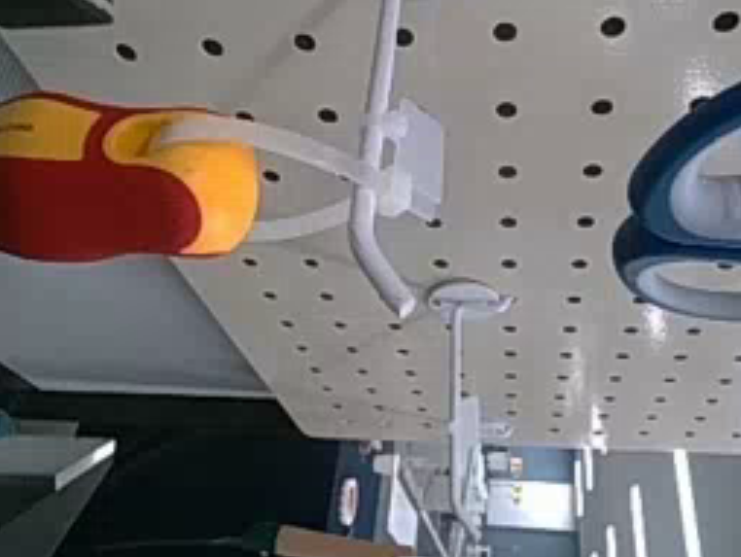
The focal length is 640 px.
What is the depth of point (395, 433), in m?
0.46
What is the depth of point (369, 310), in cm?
31.2
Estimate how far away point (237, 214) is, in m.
0.11
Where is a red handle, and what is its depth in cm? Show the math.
Location: (36, 179)
Opposite edges: (68, 97), (68, 261)
Size in the image = 261 - 97 = 164 px
True size ~ 2.9 cm
Distance = focal length * true size / size in the image = 640 * 2.9 / 164 = 11.3 cm
